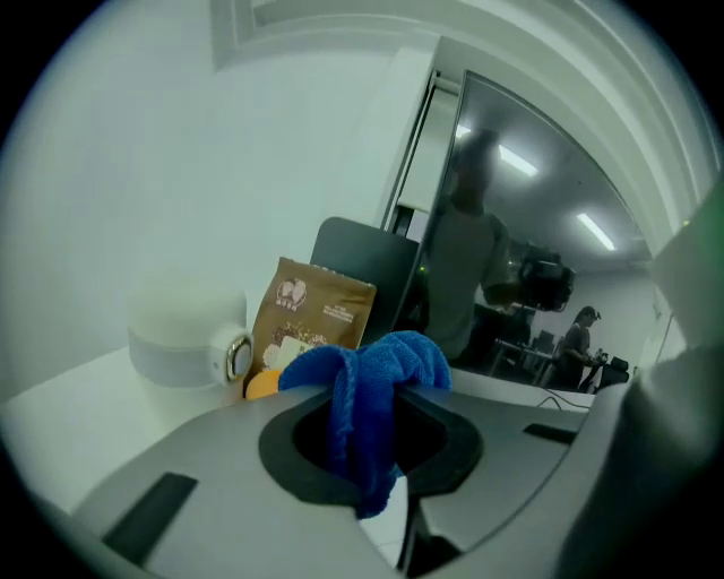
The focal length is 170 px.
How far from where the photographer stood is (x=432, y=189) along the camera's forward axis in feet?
1.52

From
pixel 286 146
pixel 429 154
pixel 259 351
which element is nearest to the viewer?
pixel 259 351

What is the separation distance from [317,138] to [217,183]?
26.8cm

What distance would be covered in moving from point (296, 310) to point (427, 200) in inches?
19.18

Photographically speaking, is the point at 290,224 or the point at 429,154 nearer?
the point at 290,224

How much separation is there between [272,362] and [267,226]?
0.951 feet

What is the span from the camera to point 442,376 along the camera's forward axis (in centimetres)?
9.9

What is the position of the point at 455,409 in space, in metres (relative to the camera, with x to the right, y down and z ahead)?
(0.041, 0.054, 0.062)

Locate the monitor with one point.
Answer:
(533, 260)

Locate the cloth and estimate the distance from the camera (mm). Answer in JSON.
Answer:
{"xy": [369, 386], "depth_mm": 87}

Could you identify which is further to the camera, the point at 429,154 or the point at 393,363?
the point at 429,154

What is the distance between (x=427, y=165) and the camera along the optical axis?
452 mm

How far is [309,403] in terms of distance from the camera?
7.2 centimetres

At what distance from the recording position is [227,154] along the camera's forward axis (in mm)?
305

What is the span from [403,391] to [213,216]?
514 millimetres

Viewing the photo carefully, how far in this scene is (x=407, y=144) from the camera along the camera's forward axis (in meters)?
0.44

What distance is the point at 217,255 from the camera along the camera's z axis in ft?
1.08

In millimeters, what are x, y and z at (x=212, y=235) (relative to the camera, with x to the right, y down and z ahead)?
(-365, -133, 322)

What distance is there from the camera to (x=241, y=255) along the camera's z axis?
344 mm
